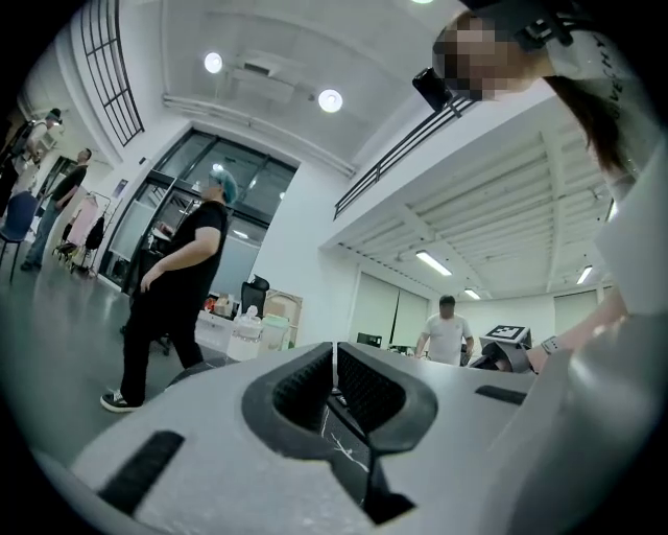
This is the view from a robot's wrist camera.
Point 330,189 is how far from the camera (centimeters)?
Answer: 388.9
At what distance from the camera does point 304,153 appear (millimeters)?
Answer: 3585
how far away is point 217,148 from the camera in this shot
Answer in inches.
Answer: 114.6
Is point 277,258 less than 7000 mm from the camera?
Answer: Yes.
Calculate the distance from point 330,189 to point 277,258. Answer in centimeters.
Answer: 229.3
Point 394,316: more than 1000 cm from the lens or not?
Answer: No.
